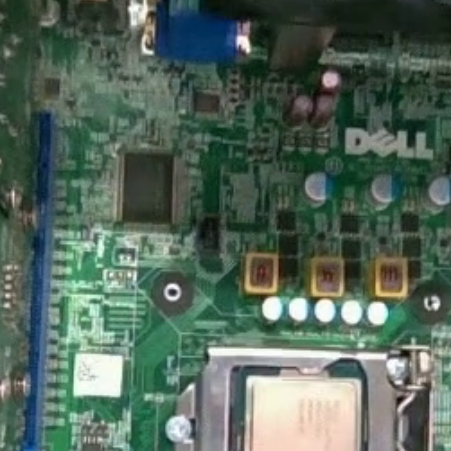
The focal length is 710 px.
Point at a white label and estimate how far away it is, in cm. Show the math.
Position in the image: (410, 146)
Opposite edges: (345, 141), (427, 146)
Apparent size = √((427 - 345)² + (146 - 141)²) = 82 px
True size ≈ 2.5 cm
Distance = focal length × true size / apparent size = 710 × 2.5 / 82 = 21.6 cm
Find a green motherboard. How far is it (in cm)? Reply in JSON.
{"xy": [191, 223], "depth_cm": 20.2}
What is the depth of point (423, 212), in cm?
20.9
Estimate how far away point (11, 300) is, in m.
0.163
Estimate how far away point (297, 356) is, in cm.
19.9
